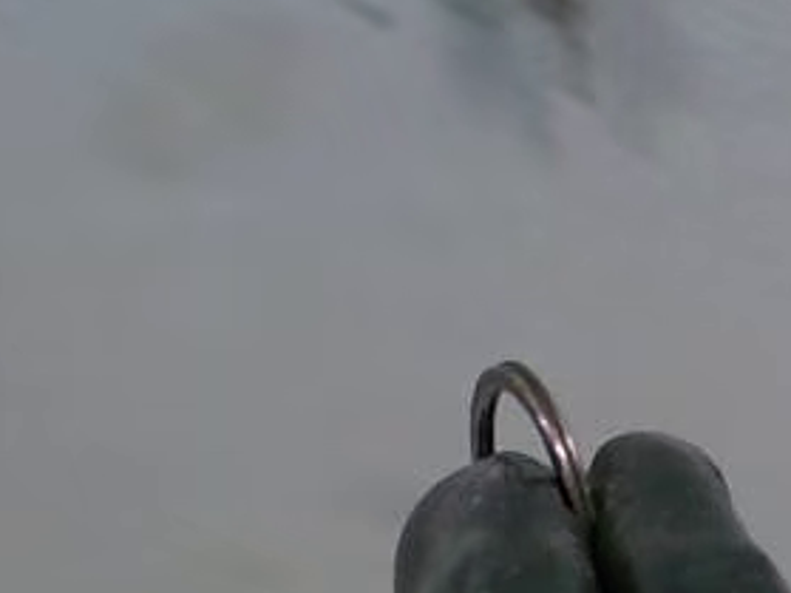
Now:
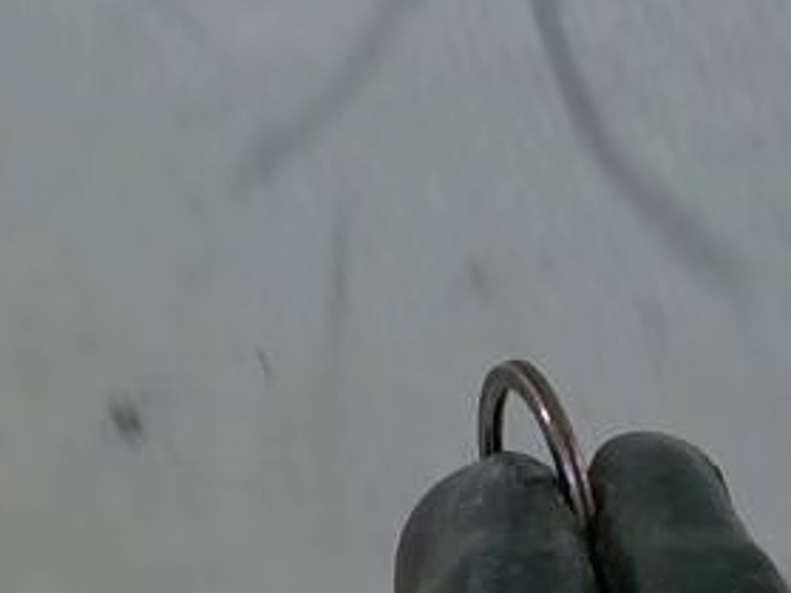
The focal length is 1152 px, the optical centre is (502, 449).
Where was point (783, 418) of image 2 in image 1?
[93, 82]
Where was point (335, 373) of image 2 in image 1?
out of view
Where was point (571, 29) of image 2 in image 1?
out of view
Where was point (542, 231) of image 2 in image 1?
out of view
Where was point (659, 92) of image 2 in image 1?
out of view
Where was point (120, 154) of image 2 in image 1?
out of view
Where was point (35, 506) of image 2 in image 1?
out of view
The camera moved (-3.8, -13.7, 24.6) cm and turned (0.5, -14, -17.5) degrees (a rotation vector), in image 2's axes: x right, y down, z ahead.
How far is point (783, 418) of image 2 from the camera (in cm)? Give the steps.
Same point in image 1: (93, 82)
Lens distortion: small
Corrected for the turn = (93, 82) rotated by (-0.5, 14, 17.5) degrees = (506, 48)
Disparity in y = 48 − 418 = -370 px
Pixels from centre = 48 − 449 = -401 px
Depth = (focal length × move down − pixels from centre × move ahead) / disparity = (1152 × (-13.7) − (-401) × 24.6) / (-370) = (-15782.4 − (-9864.6)) / (-370) = -5917.8 / (-370) = 16.0 cm
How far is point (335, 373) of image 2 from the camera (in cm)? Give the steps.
Same point in image 1: out of view, so can't triangulate
Depth ≈ 19.5 cm
